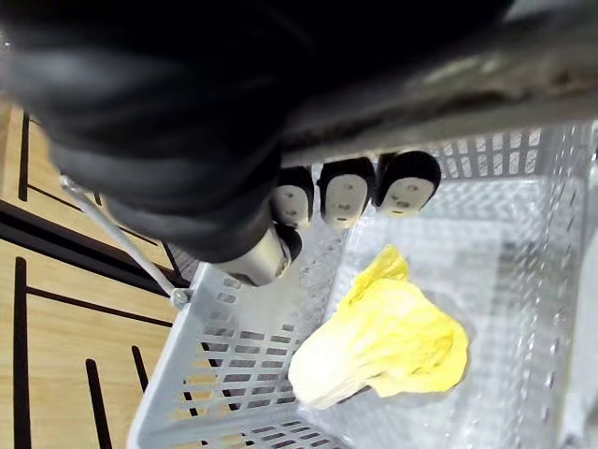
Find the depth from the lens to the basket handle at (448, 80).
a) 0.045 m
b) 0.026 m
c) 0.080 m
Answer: a) 0.045 m
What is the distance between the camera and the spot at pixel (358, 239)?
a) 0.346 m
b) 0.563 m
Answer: a) 0.346 m
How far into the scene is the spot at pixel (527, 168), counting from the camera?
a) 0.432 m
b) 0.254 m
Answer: b) 0.254 m
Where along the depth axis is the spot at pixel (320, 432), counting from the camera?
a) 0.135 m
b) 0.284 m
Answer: b) 0.284 m
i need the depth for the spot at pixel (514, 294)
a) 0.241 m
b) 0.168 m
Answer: a) 0.241 m
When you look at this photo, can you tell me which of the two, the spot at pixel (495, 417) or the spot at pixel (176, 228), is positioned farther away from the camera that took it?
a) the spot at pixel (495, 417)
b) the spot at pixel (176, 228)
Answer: a) the spot at pixel (495, 417)
